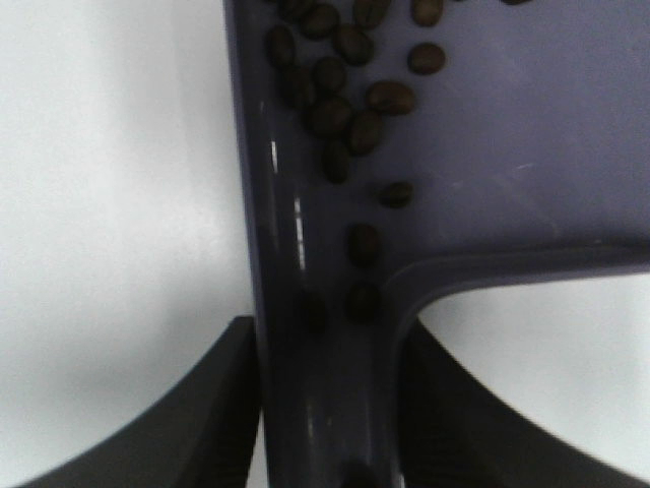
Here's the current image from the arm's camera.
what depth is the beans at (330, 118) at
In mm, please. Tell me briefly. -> From the viewpoint of this photo, the beans at (330, 118) is 112mm away.
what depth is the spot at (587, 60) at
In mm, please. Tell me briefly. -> From the viewpoint of this photo, the spot at (587, 60) is 118mm away.
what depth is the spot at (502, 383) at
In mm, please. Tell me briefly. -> From the viewpoint of this photo, the spot at (502, 383) is 132mm away.
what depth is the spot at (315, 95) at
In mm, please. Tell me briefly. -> From the viewpoint of this photo, the spot at (315, 95) is 114mm away.
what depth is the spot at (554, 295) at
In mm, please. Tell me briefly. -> From the viewpoint of this photo, the spot at (554, 295) is 129mm away.
